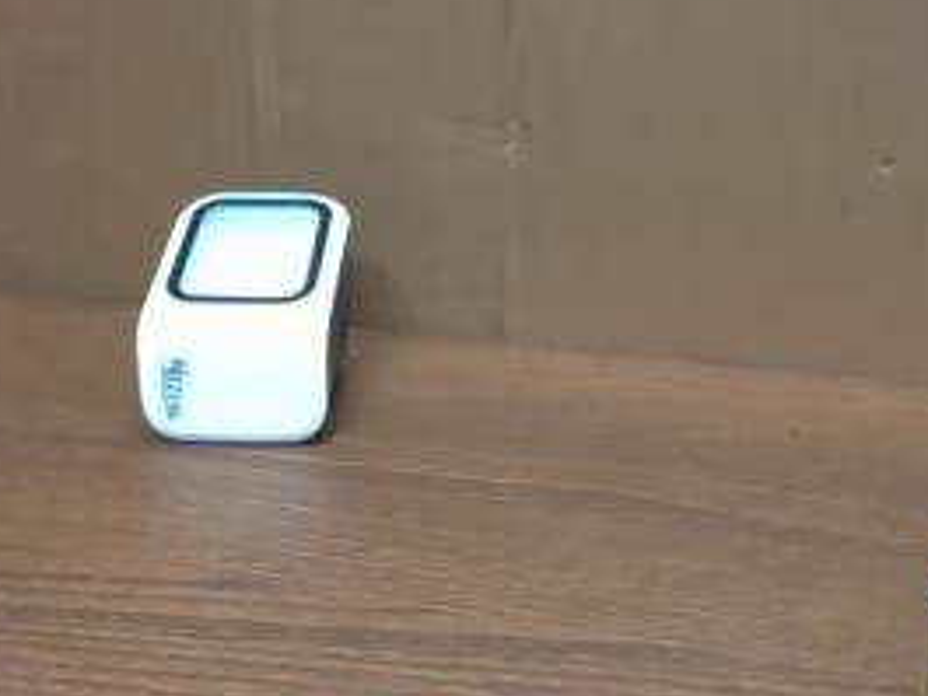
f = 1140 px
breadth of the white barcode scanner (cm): 9.4
